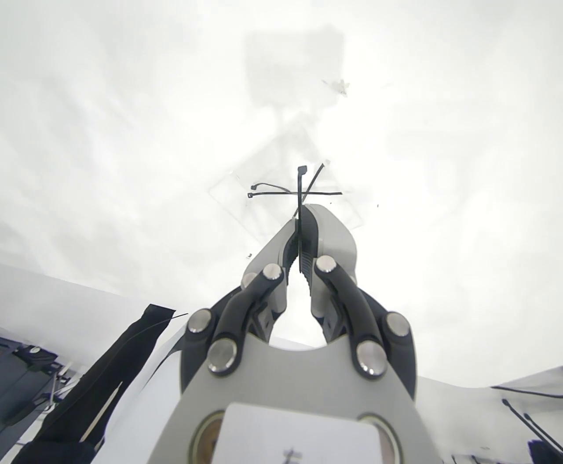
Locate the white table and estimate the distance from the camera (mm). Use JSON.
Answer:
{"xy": [133, 132], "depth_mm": 179}

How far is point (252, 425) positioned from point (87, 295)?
8.751 feet

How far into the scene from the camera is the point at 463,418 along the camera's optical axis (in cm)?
208.5

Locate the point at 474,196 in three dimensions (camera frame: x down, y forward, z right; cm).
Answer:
(-1.8, 16.7, 15.1)

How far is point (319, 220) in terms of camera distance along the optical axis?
0.108 metres

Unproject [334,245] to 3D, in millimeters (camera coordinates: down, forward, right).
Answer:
(14, 98, 18)

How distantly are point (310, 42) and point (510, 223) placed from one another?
22.3 cm

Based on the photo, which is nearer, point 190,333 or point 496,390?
point 190,333

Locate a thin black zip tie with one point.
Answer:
(300,186)

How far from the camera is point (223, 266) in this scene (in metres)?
0.272

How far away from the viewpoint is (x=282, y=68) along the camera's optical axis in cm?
13.7

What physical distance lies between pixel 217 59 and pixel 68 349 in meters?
4.498

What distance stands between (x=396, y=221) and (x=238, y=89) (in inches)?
7.07

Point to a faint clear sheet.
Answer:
(244, 199)

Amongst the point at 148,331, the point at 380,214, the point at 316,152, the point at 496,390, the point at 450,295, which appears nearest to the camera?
the point at 316,152

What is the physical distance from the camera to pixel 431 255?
0.209m

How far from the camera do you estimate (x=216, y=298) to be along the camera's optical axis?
12.64 inches

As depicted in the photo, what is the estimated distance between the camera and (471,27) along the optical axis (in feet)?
0.371

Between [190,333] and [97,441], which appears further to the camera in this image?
[97,441]

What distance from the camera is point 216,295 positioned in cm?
31.8
